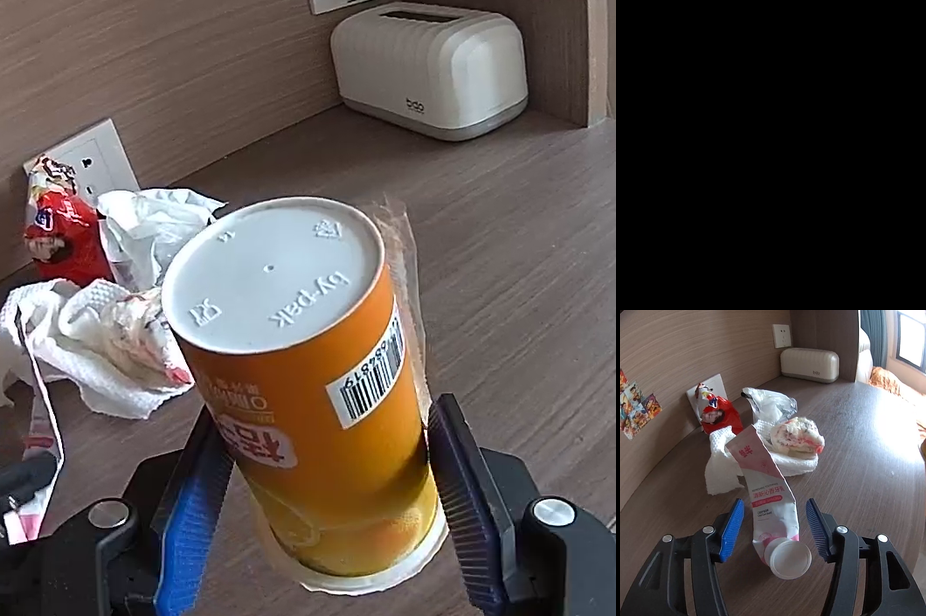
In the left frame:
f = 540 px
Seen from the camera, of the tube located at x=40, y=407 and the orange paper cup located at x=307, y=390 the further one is the tube.
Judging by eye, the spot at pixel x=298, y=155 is 45.4 cm from the camera.
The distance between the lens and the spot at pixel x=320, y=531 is 10.8 cm.
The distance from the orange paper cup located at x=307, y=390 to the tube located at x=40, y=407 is 26.0 cm.
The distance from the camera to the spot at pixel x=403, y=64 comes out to 39.5 cm.
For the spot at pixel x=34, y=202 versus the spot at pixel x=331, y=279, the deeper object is the spot at pixel x=34, y=202.
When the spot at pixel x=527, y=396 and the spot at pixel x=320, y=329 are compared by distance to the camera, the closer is the spot at pixel x=320, y=329.
